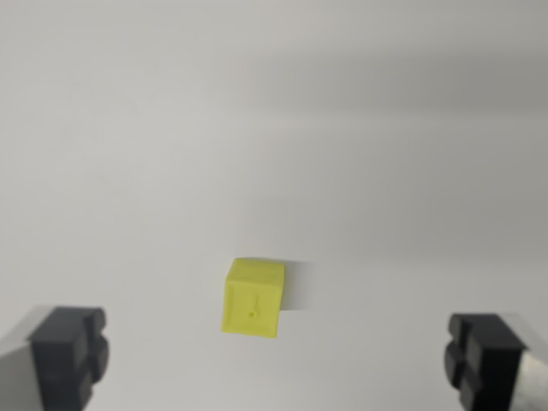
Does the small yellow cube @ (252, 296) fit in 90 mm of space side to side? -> yep
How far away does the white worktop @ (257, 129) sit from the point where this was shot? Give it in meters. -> approximately 0.416 m
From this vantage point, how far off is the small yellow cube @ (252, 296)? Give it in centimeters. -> approximately 40.7 cm
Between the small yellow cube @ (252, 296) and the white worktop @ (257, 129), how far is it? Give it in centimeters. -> approximately 15.9 cm
